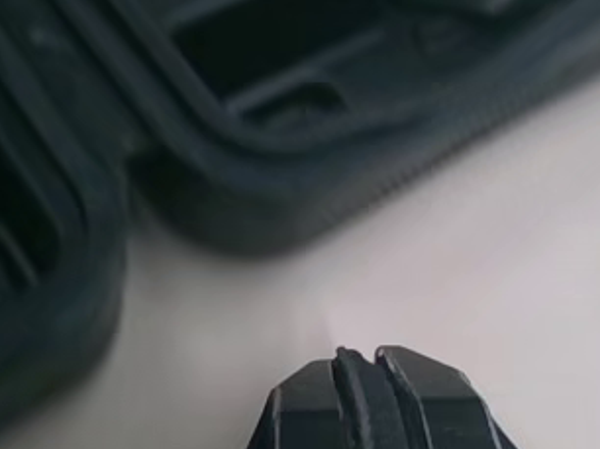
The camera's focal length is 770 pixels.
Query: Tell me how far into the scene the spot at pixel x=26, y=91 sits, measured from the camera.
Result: 100 mm
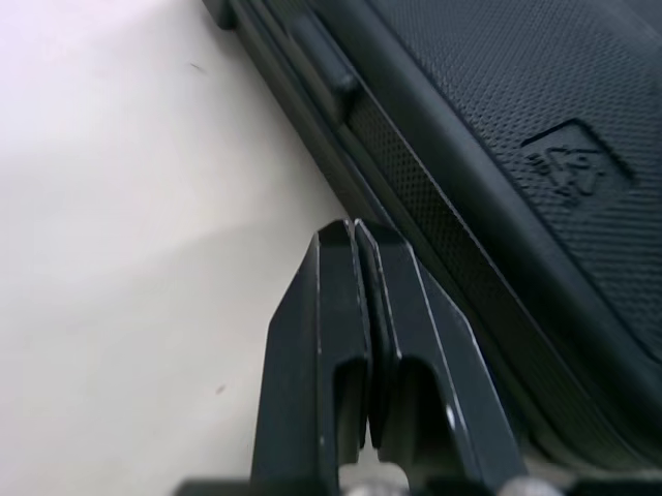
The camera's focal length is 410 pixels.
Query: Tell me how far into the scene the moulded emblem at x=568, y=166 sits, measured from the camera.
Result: 78 mm
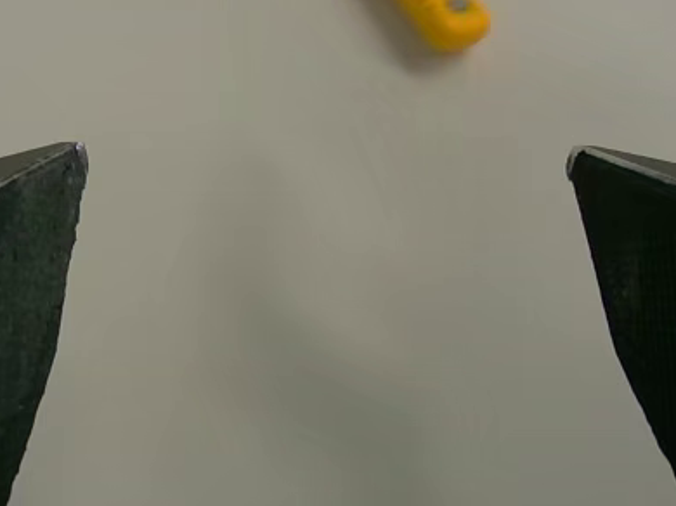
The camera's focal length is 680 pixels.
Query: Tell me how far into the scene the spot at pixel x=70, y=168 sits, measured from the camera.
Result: 90 mm
